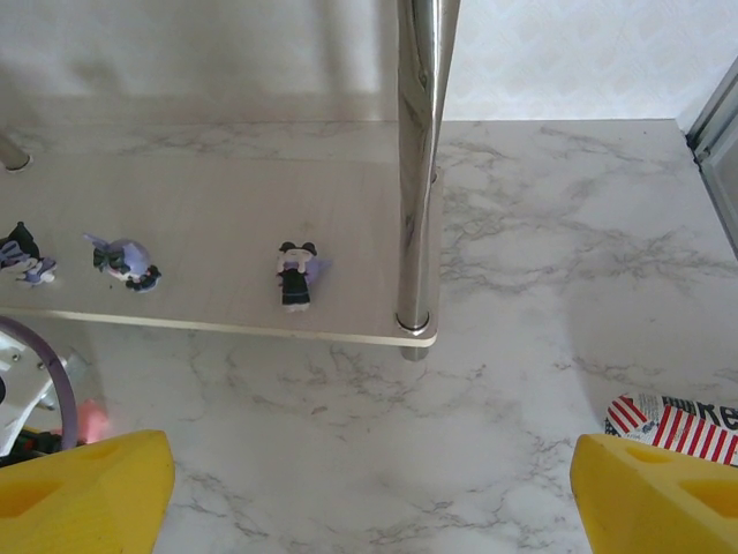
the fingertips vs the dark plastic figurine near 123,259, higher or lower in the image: lower
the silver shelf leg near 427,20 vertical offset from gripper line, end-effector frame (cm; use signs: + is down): -8.9
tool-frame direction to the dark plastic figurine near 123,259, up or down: down
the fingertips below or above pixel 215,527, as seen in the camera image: above
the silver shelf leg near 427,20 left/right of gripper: right
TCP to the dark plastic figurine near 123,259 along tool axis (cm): 27.0
